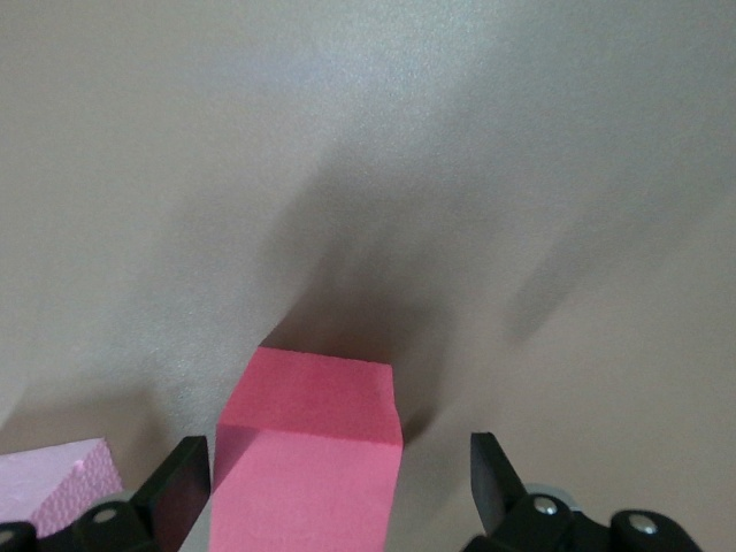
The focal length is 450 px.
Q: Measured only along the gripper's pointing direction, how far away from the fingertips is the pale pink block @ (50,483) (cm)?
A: 1.0
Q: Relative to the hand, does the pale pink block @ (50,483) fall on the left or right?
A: left
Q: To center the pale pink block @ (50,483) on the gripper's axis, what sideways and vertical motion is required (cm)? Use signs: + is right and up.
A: [-11.7, -2.3]
